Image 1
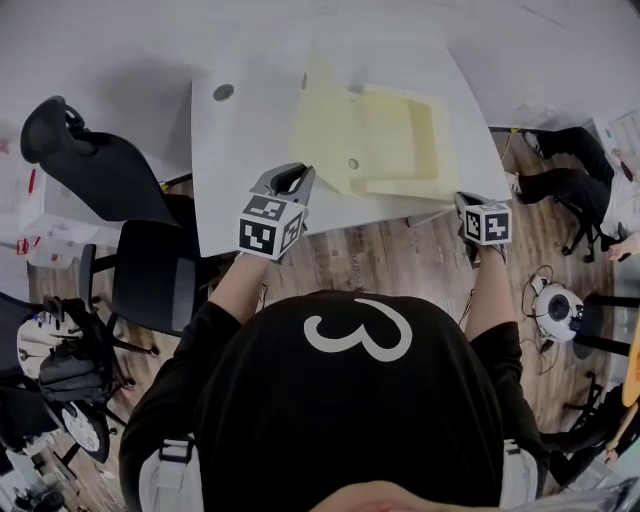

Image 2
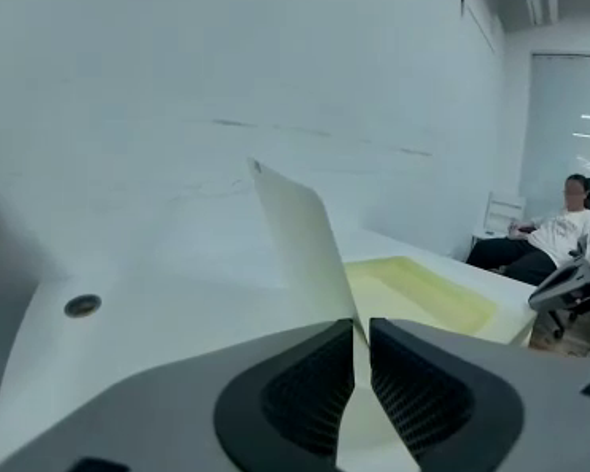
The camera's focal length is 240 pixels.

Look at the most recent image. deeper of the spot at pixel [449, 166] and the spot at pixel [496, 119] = spot at pixel [496, 119]
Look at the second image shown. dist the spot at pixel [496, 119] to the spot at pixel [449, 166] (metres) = 1.29
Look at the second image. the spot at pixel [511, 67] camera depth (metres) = 1.42
